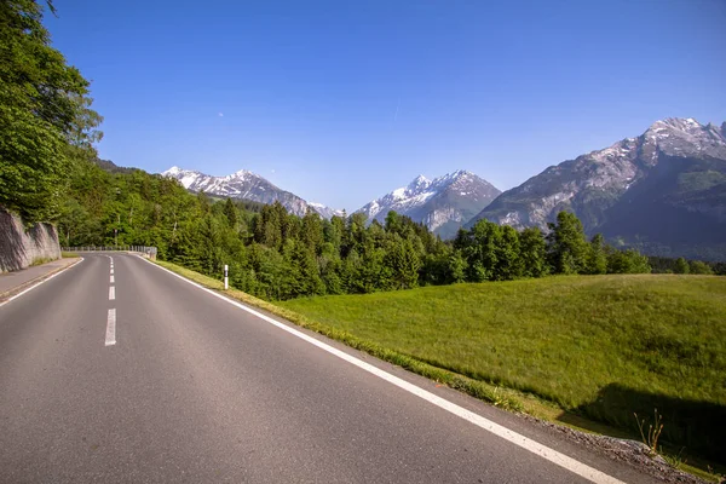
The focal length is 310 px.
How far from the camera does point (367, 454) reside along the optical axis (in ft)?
9.64

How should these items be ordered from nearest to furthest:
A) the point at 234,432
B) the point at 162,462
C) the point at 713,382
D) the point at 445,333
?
the point at 162,462 → the point at 234,432 → the point at 713,382 → the point at 445,333

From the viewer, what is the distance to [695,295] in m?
17.8

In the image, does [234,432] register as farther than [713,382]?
No

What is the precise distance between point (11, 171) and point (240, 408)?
18256mm

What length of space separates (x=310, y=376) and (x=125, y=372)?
3.05m

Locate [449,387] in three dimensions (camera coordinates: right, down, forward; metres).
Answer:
(1.30, 2.19, 4.61)

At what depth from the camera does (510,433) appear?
331 centimetres

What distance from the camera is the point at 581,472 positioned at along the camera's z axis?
2.72 metres

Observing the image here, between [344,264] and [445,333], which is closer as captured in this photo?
[445,333]

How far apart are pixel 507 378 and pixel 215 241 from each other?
56646 millimetres

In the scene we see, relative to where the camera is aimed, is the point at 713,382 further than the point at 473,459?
Yes

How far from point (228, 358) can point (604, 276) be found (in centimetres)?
3660

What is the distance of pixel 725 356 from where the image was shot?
11.5 m

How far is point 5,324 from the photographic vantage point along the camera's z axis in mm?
8125

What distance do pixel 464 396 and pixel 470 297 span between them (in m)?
28.6

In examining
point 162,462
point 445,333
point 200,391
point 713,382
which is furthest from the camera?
point 445,333

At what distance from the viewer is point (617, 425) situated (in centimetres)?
577

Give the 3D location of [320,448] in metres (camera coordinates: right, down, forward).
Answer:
(-0.43, 2.04, 3.04)

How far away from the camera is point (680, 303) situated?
56.2ft

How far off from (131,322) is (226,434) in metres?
6.74

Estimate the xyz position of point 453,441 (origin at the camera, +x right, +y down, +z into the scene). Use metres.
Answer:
(0.93, 2.04, 3.15)

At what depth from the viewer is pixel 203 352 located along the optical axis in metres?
5.90
